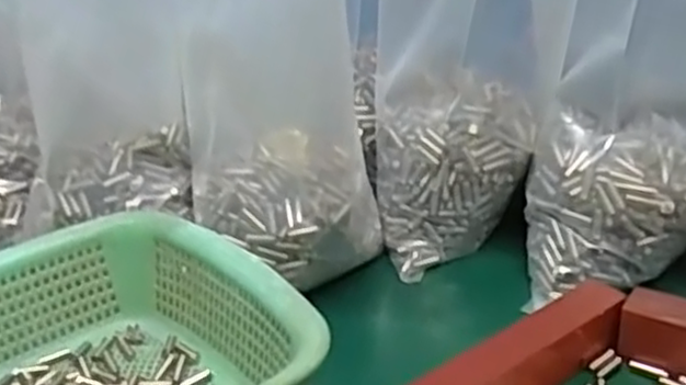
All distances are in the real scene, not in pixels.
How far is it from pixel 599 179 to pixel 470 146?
8.8 centimetres

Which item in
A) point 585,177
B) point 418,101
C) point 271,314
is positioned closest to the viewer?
point 271,314

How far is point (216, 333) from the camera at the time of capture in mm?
477

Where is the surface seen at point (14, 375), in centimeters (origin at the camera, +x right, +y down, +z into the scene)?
(-19.5, 10.9, 46.4)

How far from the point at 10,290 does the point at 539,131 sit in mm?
353

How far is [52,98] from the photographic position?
515 millimetres

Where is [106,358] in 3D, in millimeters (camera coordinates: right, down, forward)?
(-145, 102, 482)

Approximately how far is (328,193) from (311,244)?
36mm

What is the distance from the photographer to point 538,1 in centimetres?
51.2

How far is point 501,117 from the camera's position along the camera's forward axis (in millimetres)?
558

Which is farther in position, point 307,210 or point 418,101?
point 418,101

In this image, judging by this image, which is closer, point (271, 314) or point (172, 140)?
point (271, 314)

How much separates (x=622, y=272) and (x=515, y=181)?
95mm

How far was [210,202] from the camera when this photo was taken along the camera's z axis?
0.52 metres

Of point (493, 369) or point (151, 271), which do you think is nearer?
point (493, 369)

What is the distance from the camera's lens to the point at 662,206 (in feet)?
1.58

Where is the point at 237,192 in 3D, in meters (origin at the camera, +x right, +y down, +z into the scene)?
(-0.068, 0.000, 0.510)

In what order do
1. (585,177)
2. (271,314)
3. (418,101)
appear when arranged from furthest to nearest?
(418,101) > (585,177) > (271,314)

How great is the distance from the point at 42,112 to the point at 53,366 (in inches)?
6.51

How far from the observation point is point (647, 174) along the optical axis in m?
0.49

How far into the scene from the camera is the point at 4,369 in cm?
47.2

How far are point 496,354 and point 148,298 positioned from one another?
227 millimetres

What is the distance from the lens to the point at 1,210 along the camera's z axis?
596 mm
